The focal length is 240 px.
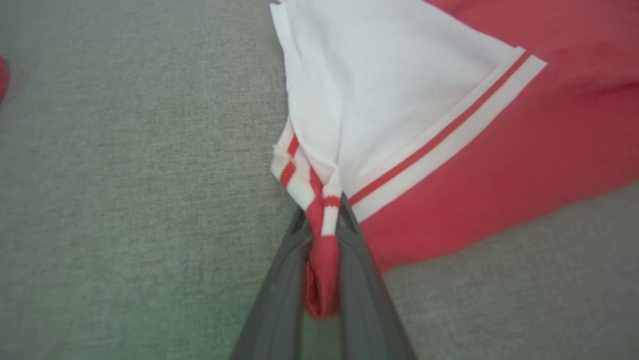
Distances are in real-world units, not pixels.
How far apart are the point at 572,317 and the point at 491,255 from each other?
0.143 feet

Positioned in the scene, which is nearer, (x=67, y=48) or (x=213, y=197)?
(x=213, y=197)

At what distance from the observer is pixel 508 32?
14.0 centimetres

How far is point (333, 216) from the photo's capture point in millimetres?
83

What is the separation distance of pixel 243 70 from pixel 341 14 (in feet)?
0.21

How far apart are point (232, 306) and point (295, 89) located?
0.10 m

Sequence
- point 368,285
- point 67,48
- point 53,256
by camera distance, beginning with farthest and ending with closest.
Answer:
point 67,48, point 53,256, point 368,285

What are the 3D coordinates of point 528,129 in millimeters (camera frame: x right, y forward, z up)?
(101, 114, 30)

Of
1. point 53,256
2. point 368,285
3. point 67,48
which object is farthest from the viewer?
point 67,48

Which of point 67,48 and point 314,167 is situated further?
point 67,48

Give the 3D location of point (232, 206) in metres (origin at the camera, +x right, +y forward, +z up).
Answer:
(-0.036, 0.101, -0.006)

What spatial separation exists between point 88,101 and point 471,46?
0.20m

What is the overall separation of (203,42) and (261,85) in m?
0.05

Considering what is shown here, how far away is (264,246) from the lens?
97 millimetres

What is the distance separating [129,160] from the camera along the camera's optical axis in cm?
10.5

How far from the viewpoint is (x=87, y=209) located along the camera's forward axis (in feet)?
0.32

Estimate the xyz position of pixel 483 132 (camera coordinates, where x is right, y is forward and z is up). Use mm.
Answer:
(79, 116, 28)

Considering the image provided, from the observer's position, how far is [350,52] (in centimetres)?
12.8

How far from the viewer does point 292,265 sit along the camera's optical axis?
70mm

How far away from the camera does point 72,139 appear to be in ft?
0.35

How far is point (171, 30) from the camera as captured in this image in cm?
13.7

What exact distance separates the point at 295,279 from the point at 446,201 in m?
0.07
